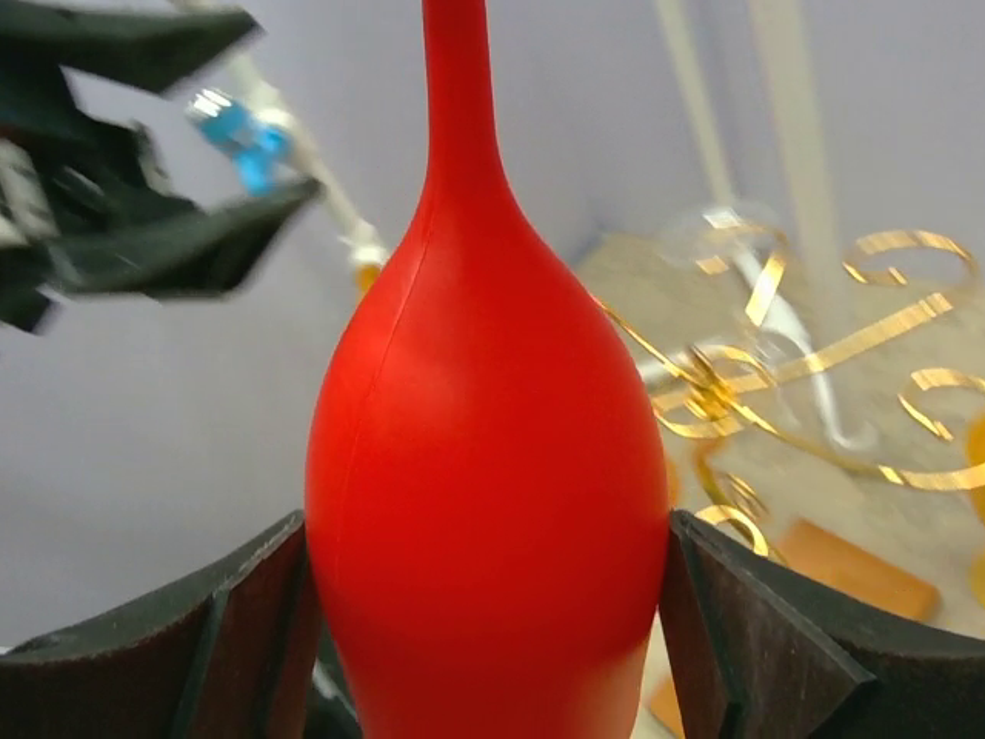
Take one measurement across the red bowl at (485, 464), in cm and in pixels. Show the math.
Real span ≈ 4.9 cm
Edge pixels: (328, 369), (636, 369)
Apparent span = 636 - 328 = 308 px
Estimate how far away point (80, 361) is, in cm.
68.5
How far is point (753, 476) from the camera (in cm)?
65.5
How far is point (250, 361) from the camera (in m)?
0.796
